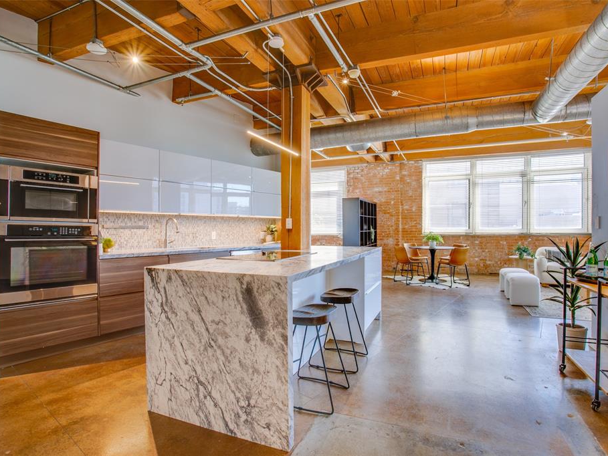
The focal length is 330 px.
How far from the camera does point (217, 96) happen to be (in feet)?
18.7

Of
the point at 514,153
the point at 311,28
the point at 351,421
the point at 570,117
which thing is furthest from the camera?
the point at 514,153

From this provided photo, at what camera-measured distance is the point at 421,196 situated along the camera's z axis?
29.4 ft

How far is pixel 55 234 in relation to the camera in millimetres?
3383

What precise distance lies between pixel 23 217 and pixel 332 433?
10.8ft

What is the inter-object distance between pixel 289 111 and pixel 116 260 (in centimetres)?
268

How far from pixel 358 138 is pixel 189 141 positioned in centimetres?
284

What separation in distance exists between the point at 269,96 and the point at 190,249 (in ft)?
10.5

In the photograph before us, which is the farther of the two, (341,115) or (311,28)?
(341,115)

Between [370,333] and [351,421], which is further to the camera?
[370,333]

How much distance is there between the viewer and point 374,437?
200 centimetres

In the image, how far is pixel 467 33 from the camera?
10.8ft

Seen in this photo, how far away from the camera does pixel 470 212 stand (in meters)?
8.64

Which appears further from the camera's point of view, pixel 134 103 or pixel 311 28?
pixel 134 103

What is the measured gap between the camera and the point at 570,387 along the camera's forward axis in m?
2.55

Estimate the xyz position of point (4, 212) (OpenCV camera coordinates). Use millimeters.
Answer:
(-2665, -140, 3061)

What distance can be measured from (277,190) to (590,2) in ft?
16.6

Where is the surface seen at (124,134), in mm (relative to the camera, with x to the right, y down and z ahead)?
(-2440, -1268, 4619)

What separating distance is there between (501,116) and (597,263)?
293cm

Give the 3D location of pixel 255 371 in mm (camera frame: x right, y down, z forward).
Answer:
(-281, 843, 1973)

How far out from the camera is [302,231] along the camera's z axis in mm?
4139

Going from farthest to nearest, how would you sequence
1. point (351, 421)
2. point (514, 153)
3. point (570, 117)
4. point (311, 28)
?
point (514, 153)
point (570, 117)
point (311, 28)
point (351, 421)

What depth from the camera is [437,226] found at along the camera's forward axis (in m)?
9.01
